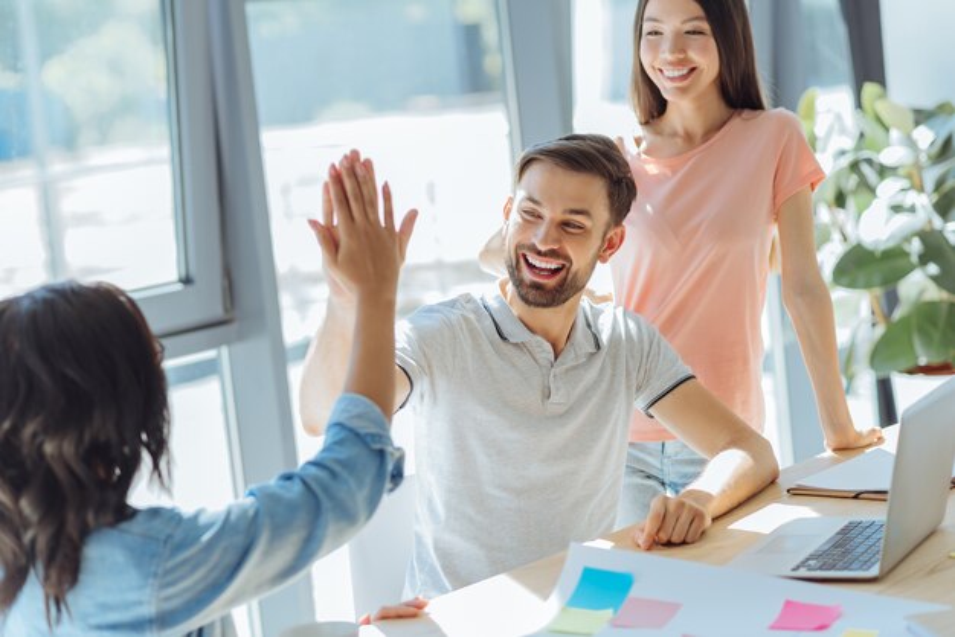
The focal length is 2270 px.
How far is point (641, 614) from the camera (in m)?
2.93
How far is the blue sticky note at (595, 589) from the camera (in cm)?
301.0
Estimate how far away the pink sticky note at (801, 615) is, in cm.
289.5
